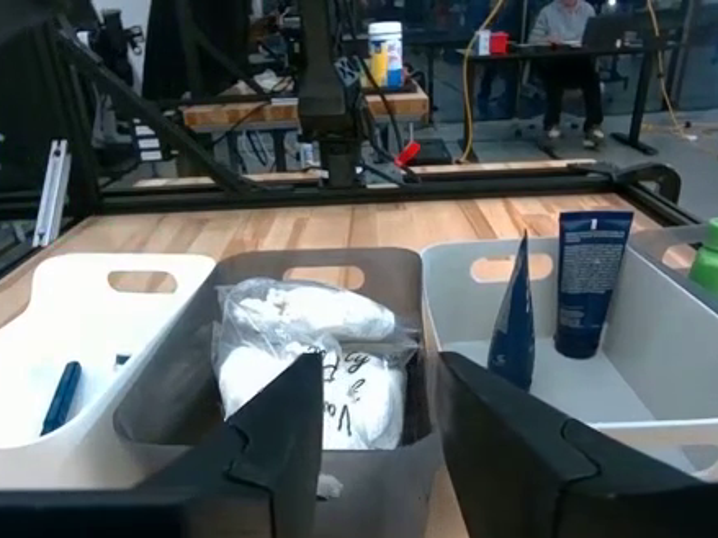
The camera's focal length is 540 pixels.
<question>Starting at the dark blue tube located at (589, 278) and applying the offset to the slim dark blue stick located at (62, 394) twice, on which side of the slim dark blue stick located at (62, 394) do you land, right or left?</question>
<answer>left</answer>
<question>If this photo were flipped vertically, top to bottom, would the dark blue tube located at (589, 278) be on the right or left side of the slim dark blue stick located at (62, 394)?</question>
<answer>right</answer>
